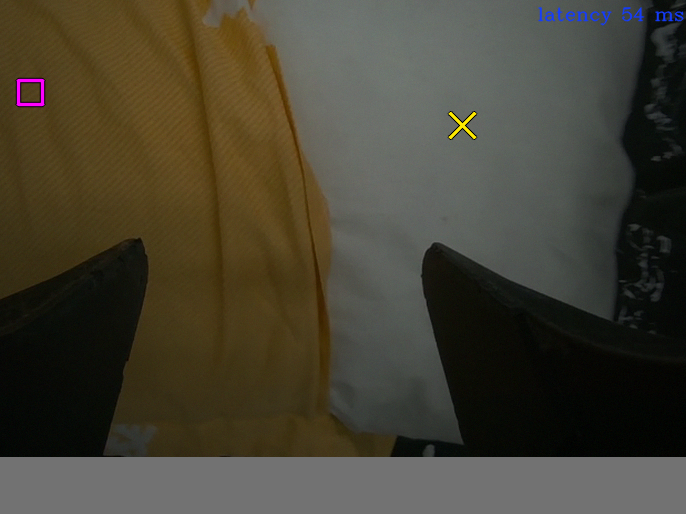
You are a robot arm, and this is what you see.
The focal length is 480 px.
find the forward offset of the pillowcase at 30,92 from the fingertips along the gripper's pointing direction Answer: ~8.5 cm
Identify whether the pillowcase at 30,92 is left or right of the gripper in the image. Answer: Left
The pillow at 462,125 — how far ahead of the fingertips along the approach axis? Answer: ~9.1 cm
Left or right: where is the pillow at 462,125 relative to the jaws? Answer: Right
